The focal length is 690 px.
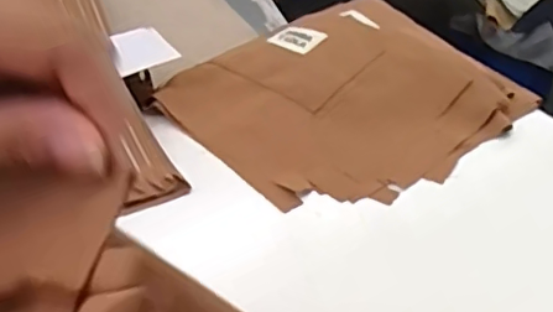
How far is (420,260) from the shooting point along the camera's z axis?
573 millimetres

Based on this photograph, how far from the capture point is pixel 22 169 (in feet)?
0.743

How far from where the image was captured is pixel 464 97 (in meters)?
0.662

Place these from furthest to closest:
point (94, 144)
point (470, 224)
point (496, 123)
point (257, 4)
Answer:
point (257, 4) → point (496, 123) → point (470, 224) → point (94, 144)

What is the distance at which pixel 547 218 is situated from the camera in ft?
1.966

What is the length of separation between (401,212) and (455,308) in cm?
8.9

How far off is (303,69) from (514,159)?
0.223 m

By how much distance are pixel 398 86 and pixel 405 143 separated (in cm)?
7.4

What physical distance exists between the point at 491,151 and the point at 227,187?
0.809 ft

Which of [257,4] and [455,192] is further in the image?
[257,4]

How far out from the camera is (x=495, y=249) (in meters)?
0.584

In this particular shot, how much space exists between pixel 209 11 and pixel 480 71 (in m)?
0.424

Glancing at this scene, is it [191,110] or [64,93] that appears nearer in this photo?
[64,93]

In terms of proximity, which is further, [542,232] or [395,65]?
[395,65]

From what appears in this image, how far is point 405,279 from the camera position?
56.9 centimetres

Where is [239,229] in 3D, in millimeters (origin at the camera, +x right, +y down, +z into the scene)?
(-29, 58, 567)

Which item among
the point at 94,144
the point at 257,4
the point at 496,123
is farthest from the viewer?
the point at 257,4

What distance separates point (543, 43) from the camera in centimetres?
142.5

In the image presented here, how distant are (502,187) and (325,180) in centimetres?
16.1

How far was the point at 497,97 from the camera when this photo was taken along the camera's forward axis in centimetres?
66.7

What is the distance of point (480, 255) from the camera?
57.9cm

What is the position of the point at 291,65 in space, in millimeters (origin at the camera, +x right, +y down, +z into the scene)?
(16, -92, 701)

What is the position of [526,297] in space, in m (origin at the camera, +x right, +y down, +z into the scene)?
(0.208, 0.118, 0.569)
